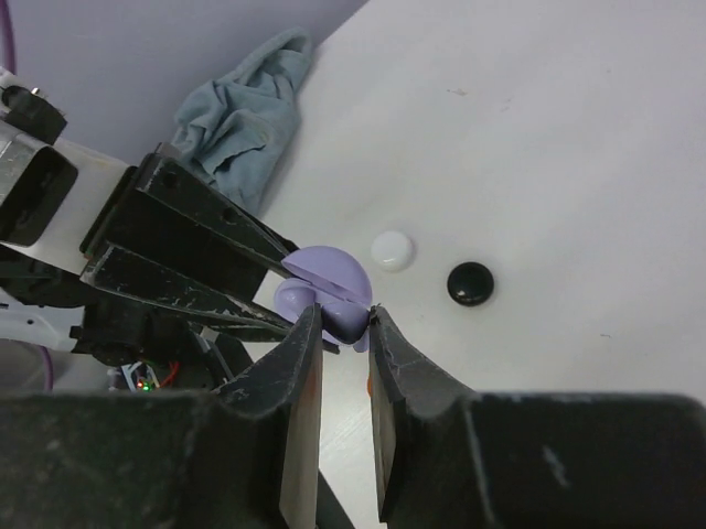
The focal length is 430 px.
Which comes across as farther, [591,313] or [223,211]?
[591,313]

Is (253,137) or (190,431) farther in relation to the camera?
(253,137)

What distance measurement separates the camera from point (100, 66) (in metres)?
0.585

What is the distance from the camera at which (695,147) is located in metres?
0.437

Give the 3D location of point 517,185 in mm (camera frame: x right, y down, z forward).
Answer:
(189, -92, 491)

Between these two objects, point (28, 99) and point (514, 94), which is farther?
point (514, 94)

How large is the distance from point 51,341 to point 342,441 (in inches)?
12.31

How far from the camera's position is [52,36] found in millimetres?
535

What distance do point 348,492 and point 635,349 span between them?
12.18 inches

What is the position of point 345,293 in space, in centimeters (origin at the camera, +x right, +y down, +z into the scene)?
(-0.3, 1.2, 19.2)

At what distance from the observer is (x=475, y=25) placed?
23.64 inches

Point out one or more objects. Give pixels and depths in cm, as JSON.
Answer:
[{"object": "case lid", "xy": [328, 272], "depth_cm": 19.1}, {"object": "black round case", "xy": [471, 282], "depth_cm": 45.1}, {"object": "white round case", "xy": [392, 249], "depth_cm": 50.4}]

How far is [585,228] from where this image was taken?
0.447 metres

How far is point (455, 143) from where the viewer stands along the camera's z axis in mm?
541

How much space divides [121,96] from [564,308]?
65.3 centimetres

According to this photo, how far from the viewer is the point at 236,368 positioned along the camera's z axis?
0.538 metres

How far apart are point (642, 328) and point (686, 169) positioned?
176 millimetres

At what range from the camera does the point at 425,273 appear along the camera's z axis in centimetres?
49.2
